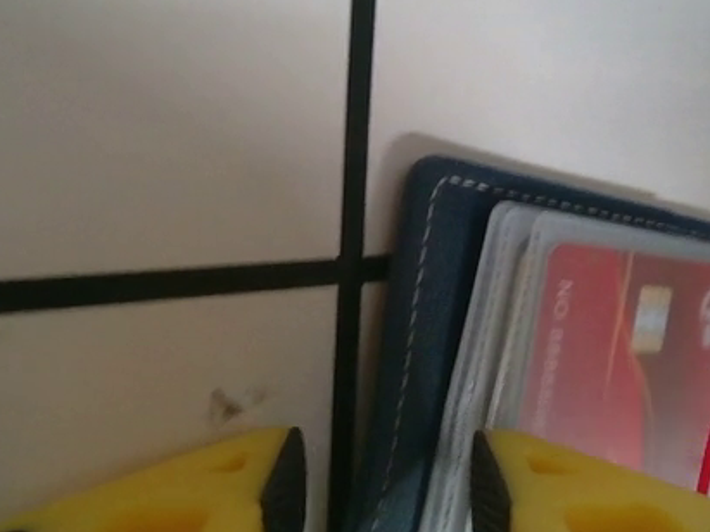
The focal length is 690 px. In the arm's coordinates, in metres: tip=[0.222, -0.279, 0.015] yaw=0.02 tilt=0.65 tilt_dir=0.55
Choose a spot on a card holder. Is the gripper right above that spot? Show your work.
Card holder: pixel (422, 311)
Where the gripper would land: (382, 454)
Error right in the picture ≈ 0.006 m
Error up in the picture ≈ 0.020 m
Picture right, in the arm's axes = (cos(yaw), sin(yaw)) = (cos(0.02), sin(0.02)) = (1.000, 0.020)
Picture up, in the arm's axes = (-sin(yaw), cos(yaw)) = (-0.020, 1.000)
Move = error right × picture right + error up × picture up = 0.006 × (1.000, 0.020) + 0.020 × (-0.020, 1.000) = (0.006, 0.020) m
New position = tip + move = (0.222, -0.279) + (0.006, 0.020) = (0.228, -0.259) m
Length of the move = √(0.006² + 0.020²) = 0.021 m
Lined up (within 0.02 m)? 0.021 ≥ 0.02, so no
